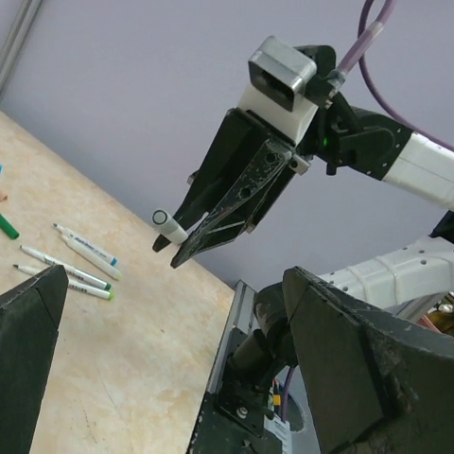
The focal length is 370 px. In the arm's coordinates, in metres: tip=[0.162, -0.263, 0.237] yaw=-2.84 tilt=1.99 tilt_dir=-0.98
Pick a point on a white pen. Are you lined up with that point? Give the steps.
White pen: at (30, 251)
Spot straight below the gripper: below the image
Gap right in the image ~ -0.095 m
Gap up in the image ~ 0.299 m
Image right, in the arm's axes = (cos(yaw), sin(yaw)) = (cos(-2.84), sin(-2.84)) = (-0.955, -0.297)
Image up, in the arm's axes = (-sin(yaw), cos(yaw)) = (0.297, -0.955)
Move = gap right * image right + gap up * image up = -0.095 * (-0.955, -0.297) + 0.299 * (0.297, -0.955) = (0.180, -0.257) m
New position = tip + move = (0.162, -0.263) + (0.180, -0.257) = (0.342, -0.520) m
Length of the move = sqrt(0.180**2 + (-0.257)**2) = 0.314 m
Lined up (within 0.02 m)? 0.314 >= 0.02, so no
